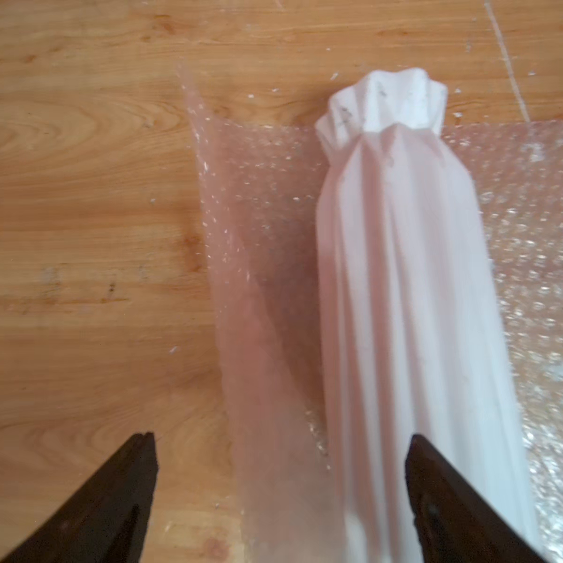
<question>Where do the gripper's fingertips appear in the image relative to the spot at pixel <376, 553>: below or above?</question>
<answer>The gripper's fingertips appear above the spot at pixel <376, 553> in the image.</answer>
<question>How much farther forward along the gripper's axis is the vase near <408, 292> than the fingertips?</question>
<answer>Close to 4.2 centimetres.</answer>
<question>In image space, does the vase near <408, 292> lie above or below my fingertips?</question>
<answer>In the picture, the vase near <408, 292> is above the fingertips.</answer>
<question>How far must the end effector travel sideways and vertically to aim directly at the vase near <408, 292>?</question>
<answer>Shift it 5.0 centimetres to the right and 2.7 centimetres up.</answer>
